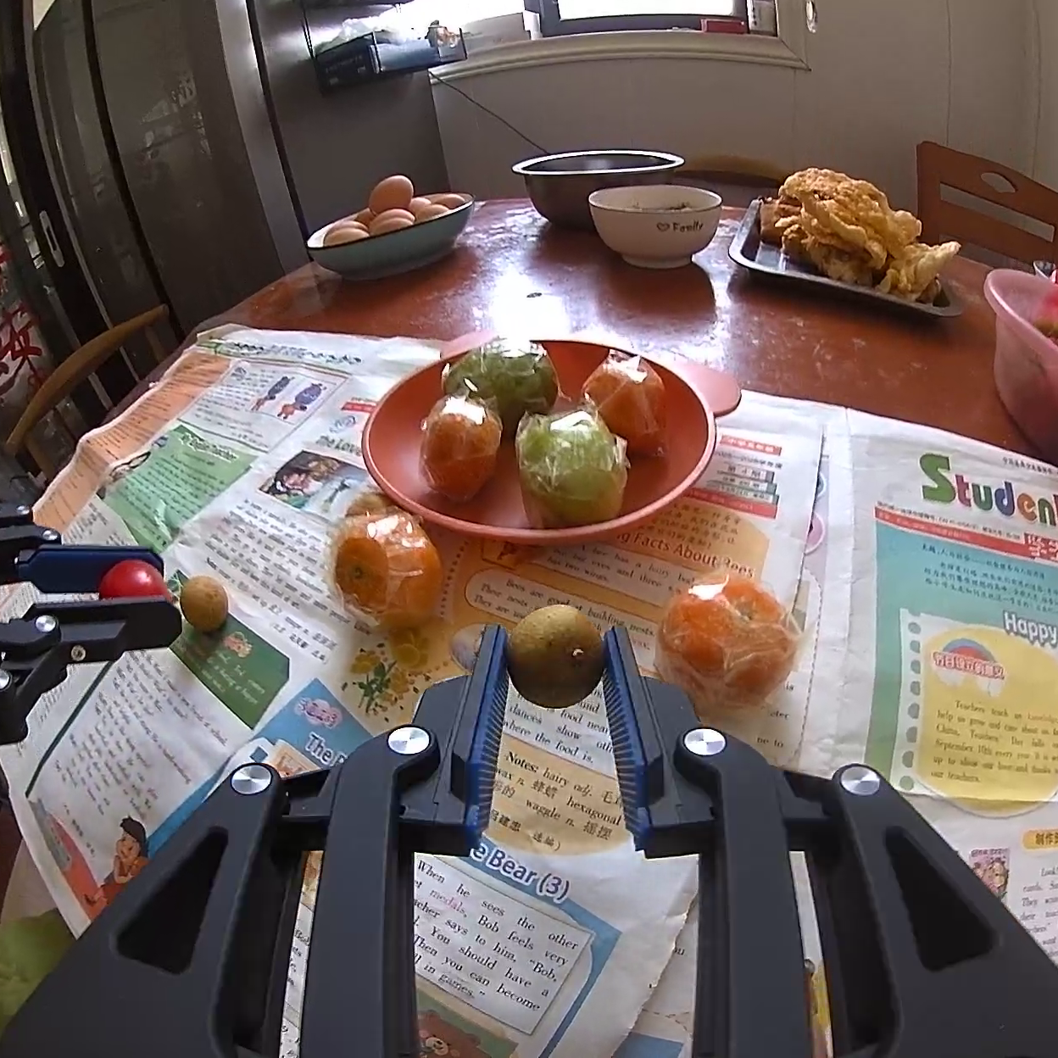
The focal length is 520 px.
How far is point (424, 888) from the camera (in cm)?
11.9
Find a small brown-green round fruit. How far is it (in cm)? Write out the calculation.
Pixel: (557, 660)
Endpoints: (555, 604), (555, 709)
Size in the image = 709 - 604 = 105 px
True size: about 2.4 cm
Distance from the camera = focal length * true size / size in the image = 520 * 2.4 / 105 = 11.9 cm
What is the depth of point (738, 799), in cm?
6.5
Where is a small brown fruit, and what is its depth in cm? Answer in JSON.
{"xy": [205, 603], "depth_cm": 18.1}
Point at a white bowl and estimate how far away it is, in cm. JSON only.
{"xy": [654, 224], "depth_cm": 35.0}
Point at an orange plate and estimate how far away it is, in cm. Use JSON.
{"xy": [392, 465], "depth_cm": 22.5}
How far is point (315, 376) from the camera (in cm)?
32.4
